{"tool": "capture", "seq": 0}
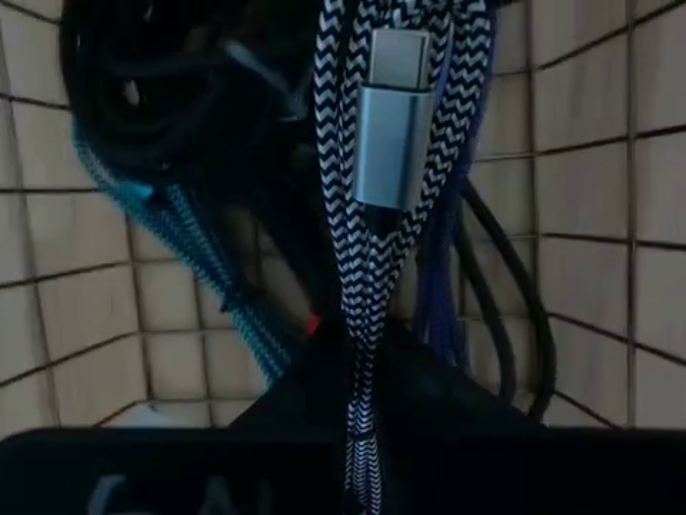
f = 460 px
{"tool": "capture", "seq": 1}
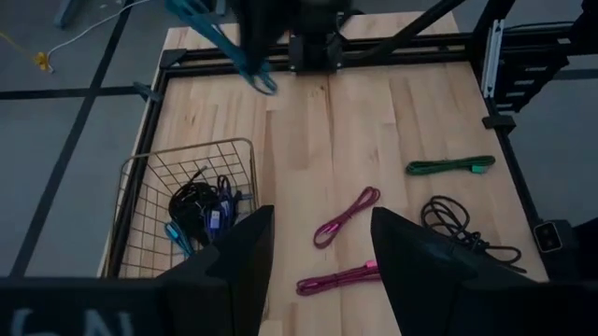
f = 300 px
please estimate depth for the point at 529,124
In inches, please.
roughly 64.5 inches
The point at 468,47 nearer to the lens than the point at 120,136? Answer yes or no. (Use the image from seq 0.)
yes
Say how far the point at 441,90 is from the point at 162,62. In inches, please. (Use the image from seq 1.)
roughly 26.2 inches
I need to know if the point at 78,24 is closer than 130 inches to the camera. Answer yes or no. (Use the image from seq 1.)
yes
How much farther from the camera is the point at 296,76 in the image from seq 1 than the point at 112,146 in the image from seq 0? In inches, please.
22.6 inches
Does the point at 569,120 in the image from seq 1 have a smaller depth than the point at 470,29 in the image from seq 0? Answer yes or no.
no
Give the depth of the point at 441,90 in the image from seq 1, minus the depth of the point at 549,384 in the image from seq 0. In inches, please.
19.9 inches
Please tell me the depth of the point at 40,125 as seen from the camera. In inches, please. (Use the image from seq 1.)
roughly 72.8 inches
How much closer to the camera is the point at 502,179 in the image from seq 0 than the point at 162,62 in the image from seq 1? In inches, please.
22.6 inches
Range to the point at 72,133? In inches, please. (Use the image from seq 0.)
roughly 6.7 inches
